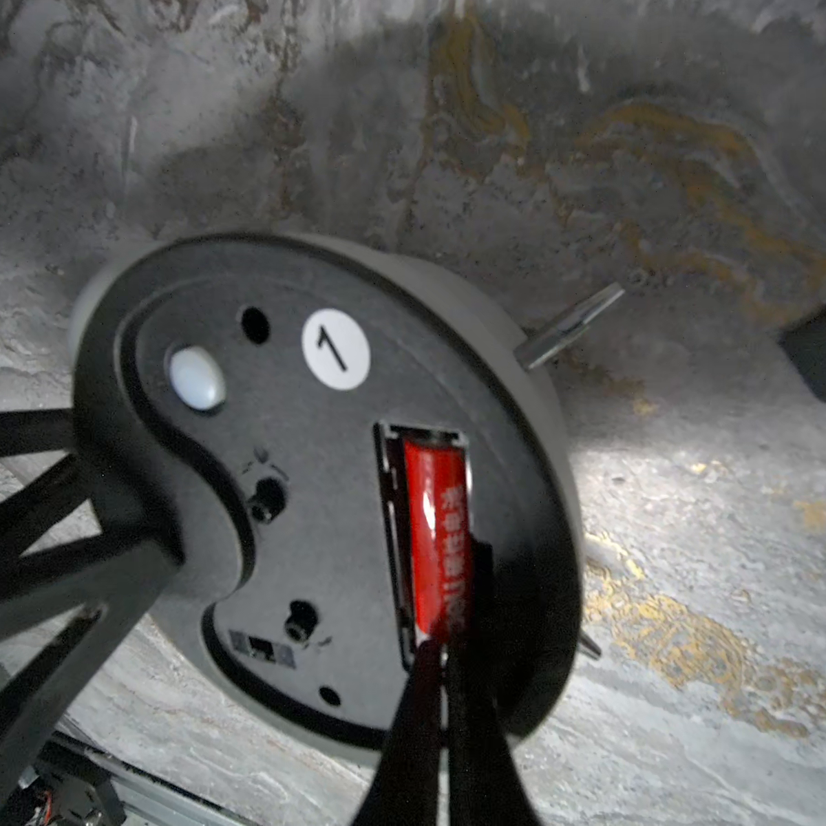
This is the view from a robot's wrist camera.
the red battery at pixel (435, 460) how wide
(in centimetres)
1.1 cm
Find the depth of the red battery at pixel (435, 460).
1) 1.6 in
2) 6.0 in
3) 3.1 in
3)
